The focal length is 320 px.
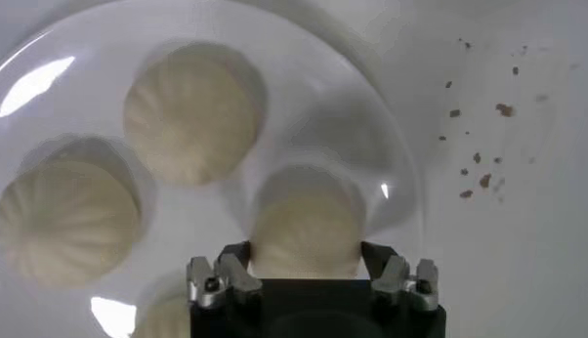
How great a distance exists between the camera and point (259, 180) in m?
0.23

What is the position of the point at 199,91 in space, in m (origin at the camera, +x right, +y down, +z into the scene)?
(-0.059, -0.048, 0.198)

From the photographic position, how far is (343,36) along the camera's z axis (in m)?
0.23

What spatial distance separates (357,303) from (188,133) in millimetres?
137

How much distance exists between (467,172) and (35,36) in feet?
1.00

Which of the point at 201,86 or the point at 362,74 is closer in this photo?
the point at 201,86

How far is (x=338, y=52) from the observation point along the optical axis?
228 mm

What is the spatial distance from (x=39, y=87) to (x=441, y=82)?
271 millimetres

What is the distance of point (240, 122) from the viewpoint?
210 mm

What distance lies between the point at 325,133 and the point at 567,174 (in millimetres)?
204

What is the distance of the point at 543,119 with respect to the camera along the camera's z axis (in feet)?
0.82

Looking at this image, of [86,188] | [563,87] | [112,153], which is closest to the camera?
[86,188]

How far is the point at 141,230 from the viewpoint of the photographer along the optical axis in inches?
9.07

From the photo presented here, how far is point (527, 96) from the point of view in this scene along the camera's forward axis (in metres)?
0.25

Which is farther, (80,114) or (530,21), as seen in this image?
(530,21)

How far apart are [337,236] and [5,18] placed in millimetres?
260

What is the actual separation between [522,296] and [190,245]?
28.0 cm

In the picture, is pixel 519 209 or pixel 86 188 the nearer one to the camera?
pixel 86 188

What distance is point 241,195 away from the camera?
23.4 centimetres

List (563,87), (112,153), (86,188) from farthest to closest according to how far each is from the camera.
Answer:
1. (563,87)
2. (112,153)
3. (86,188)

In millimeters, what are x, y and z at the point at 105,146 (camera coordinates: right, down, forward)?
(-129, -16, 217)

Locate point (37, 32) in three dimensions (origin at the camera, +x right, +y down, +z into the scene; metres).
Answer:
(-0.168, -0.089, 0.207)

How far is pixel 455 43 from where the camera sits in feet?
0.77
